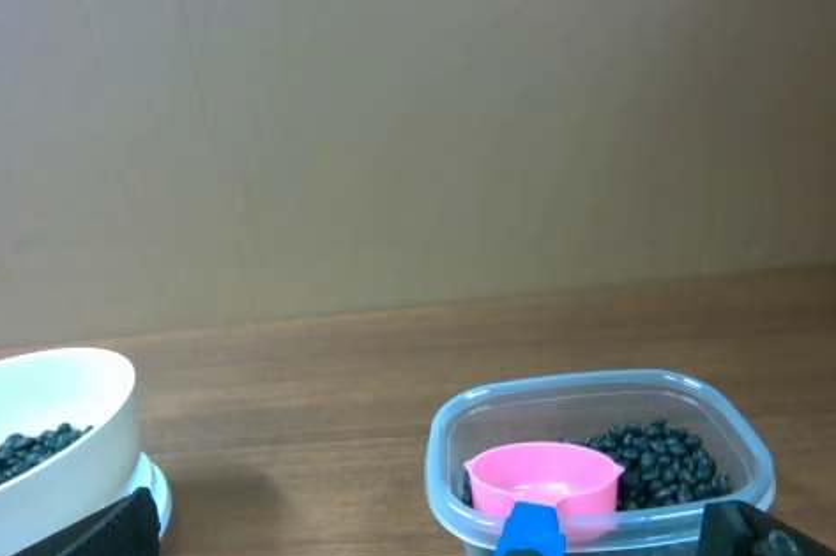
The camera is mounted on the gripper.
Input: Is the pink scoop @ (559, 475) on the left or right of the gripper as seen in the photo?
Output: right
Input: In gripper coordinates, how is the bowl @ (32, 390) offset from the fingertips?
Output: left by 27.6 centimetres / down by 13.4 centimetres / forward by 25.5 centimetres
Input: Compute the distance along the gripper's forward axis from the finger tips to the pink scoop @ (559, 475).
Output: 17.8 centimetres
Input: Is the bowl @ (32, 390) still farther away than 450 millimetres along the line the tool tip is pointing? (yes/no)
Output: no
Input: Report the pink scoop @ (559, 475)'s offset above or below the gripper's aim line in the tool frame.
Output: down by 13.8 centimetres
